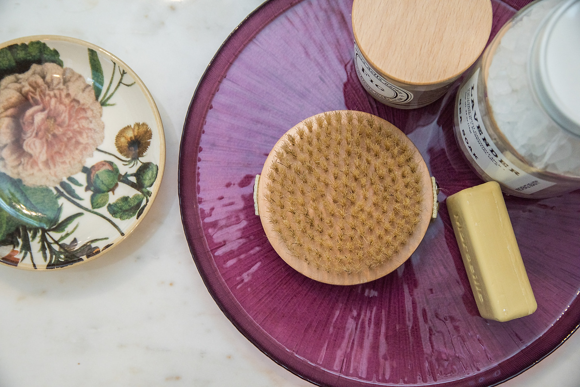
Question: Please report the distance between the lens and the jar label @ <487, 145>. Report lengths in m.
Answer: Approx. 0.267 m.

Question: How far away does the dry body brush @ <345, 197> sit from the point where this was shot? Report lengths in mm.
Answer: Approx. 286 mm.

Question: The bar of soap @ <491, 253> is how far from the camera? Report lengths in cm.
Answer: Approx. 27.9 cm.

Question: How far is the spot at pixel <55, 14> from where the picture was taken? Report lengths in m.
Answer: Approx. 0.393 m.

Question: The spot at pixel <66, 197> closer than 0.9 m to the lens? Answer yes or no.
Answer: Yes.

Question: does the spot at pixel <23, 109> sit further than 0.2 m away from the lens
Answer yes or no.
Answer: Yes.

